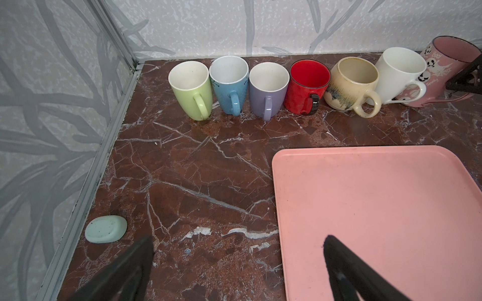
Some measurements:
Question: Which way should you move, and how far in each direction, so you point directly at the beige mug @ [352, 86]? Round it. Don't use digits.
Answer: Right by twenty-three centimetres and up by four centimetres

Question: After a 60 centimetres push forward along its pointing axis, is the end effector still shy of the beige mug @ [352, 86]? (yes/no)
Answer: No

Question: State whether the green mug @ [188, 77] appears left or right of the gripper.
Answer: Left

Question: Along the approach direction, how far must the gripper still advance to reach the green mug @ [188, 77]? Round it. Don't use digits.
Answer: Thirty-four centimetres

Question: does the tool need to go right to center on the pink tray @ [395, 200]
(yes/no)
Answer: Yes

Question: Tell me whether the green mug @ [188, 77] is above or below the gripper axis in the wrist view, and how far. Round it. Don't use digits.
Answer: Up by five centimetres

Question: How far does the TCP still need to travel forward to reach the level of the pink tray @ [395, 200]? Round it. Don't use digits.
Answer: Eighteen centimetres

